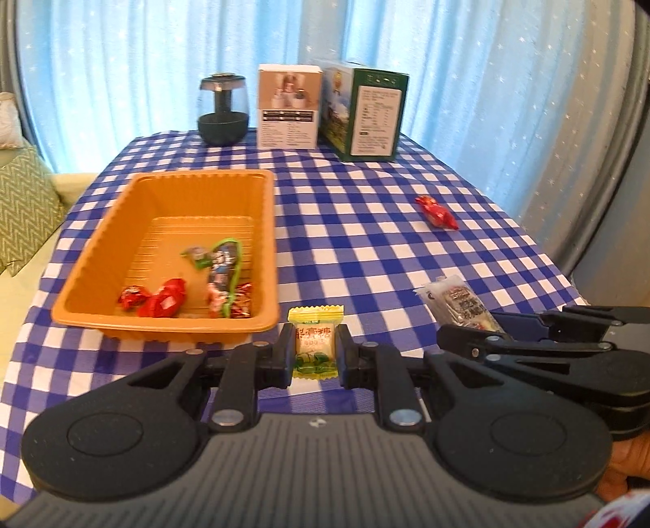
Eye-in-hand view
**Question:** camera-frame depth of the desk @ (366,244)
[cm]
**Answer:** approximately 41.5 cm

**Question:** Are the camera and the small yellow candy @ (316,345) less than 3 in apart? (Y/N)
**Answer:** N

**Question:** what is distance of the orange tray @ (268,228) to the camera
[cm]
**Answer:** approximately 31.8 cm

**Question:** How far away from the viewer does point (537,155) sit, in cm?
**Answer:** approximately 91.0 cm

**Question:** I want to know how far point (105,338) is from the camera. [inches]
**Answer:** approximately 10.0 in

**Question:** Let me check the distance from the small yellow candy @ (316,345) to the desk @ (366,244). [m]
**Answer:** approximately 0.294 m

